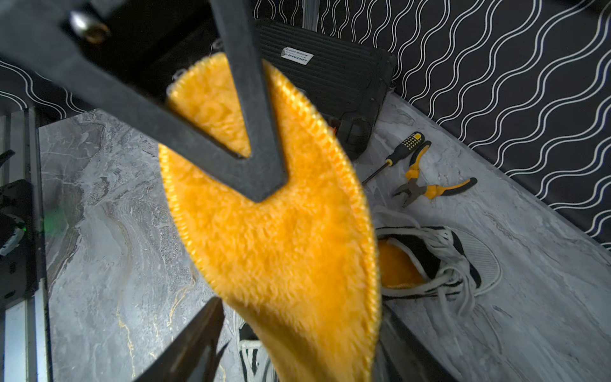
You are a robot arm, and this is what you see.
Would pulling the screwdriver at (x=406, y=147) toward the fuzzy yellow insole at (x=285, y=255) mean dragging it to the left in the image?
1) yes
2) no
1

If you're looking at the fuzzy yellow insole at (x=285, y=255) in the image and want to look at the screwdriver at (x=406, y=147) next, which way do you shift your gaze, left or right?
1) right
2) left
1

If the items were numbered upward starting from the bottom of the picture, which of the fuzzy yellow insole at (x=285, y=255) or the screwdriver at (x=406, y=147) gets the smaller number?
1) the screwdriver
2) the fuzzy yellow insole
2

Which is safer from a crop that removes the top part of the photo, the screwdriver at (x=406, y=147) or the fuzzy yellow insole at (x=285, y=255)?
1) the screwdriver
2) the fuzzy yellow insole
2

